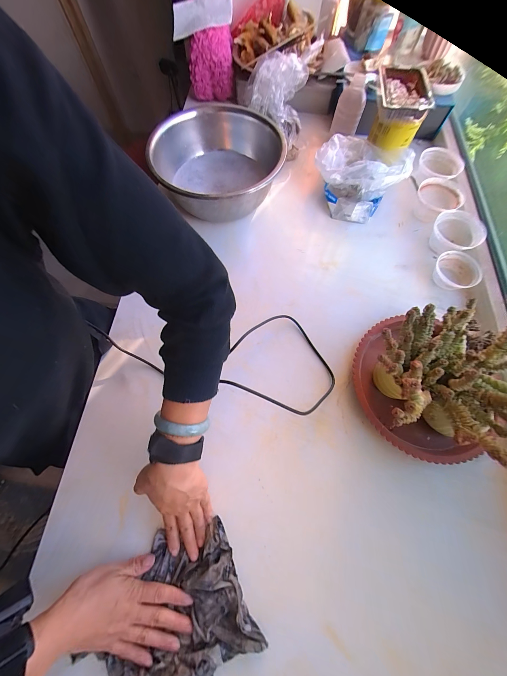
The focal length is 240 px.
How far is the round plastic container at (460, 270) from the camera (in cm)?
50.3
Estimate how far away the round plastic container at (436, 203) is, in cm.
56.3
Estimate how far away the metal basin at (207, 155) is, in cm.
55.3
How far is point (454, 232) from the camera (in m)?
0.504
